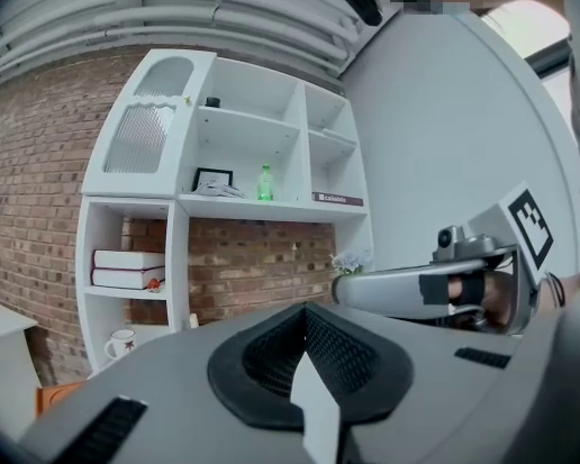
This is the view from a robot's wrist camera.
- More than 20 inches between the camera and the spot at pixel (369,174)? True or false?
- True
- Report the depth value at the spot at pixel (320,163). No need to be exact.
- It's 85 centimetres away.
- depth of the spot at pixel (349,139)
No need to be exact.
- 67 centimetres from the camera.
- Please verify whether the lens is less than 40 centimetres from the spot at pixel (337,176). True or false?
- False
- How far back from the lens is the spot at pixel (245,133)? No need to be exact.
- Roughly 60 centimetres from the viewpoint.
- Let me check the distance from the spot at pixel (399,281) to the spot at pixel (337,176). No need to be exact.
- Just about 82 centimetres.
